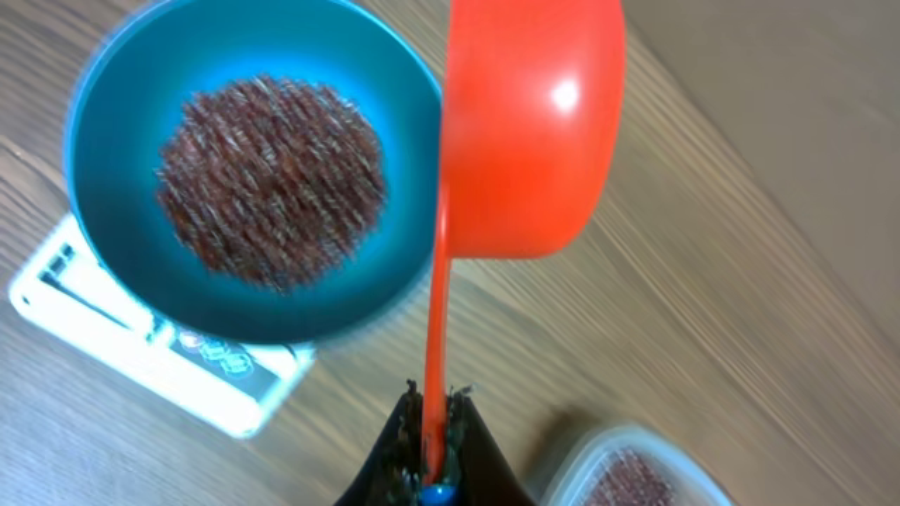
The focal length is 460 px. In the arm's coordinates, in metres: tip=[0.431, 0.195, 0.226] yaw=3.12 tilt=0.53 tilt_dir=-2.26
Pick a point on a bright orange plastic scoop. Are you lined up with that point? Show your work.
Bright orange plastic scoop: at (535, 128)
Going straight down, the gripper lands at: (351, 315)
Error right in the image ≈ 0.015 m
Error up in the image ≈ 0.059 m
Image right, in the arm's axes = (cos(yaw), sin(yaw)) = (cos(3.12), sin(3.12)) = (-1.000, 0.022)
Image up, in the arm's axes = (-sin(yaw), cos(yaw)) = (-0.022, -1.000)
Move = error right * image right + error up * image up = 0.015 * (-1.000, 0.022) + 0.059 * (-0.022, -1.000) = (-0.016, -0.059) m
Goal = tip + move = (0.431, 0.195) + (-0.016, -0.059) = (0.415, 0.136) m
Length of the move = sqrt((-0.016)^2 + (-0.059)^2) = 0.061 m
Lined up (within 0.02 m)? 0.061 >= 0.02, so no
